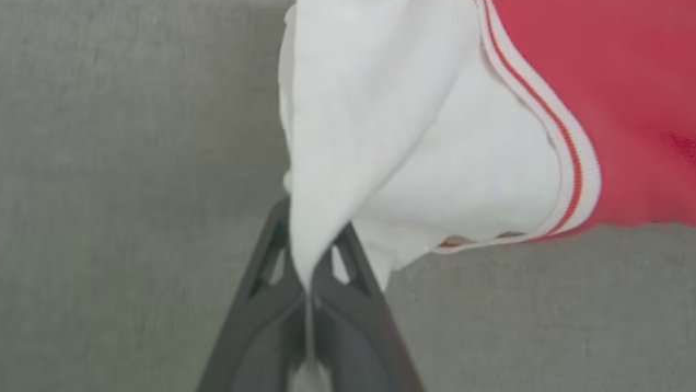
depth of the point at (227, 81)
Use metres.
Approx. 0.216 m.

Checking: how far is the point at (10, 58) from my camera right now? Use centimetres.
Approx. 19.7 cm.

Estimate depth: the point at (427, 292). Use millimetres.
Approx. 219 mm.

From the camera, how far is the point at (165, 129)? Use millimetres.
Approx. 204 mm.

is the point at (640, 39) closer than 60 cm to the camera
Yes.

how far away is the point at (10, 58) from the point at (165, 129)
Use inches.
Approx. 2.6 in.

